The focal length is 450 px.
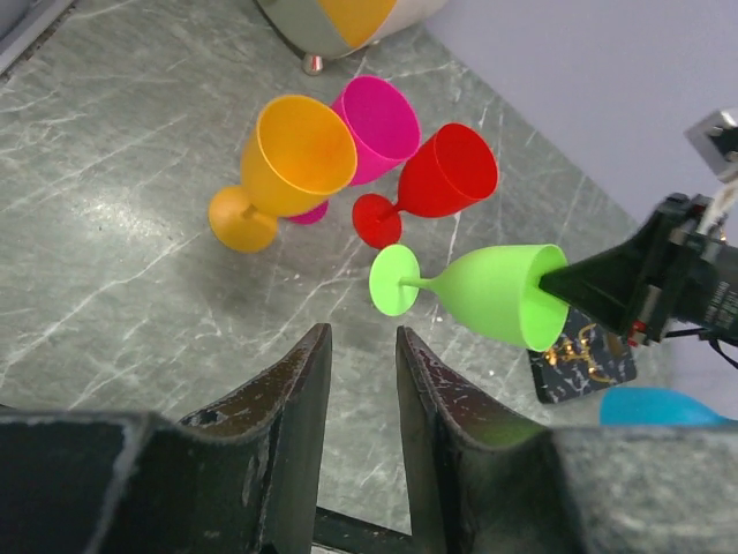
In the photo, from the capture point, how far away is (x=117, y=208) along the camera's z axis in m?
0.416

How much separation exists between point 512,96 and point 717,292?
2.002 feet

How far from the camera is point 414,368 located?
0.366ft

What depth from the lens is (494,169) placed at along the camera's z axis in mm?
468

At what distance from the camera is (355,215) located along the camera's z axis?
1.832 ft

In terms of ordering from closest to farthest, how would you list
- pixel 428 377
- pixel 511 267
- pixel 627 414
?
pixel 428 377 < pixel 511 267 < pixel 627 414

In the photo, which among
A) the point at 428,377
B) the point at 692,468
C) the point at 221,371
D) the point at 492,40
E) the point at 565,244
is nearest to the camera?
the point at 692,468

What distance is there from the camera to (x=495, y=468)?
0.049 m

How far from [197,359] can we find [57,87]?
0.929ft

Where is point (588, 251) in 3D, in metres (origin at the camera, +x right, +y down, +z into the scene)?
(0.410, -0.054, 0.835)

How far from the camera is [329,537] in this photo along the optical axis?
454 mm

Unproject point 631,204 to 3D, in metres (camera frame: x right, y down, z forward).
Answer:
(0.549, -0.156, 0.932)

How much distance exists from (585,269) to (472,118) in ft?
1.515

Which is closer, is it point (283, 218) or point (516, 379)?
point (283, 218)

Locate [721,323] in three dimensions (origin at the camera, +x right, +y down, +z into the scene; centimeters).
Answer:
(22.5, 2.8, 28.5)

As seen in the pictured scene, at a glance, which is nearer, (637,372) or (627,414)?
(627,414)

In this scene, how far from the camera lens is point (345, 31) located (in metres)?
0.485

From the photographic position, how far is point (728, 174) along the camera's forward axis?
0.886ft

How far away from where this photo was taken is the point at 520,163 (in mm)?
781

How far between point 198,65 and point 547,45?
0.523 metres

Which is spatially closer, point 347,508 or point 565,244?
point 347,508

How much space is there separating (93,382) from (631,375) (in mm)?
802

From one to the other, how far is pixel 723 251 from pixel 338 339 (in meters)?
0.353
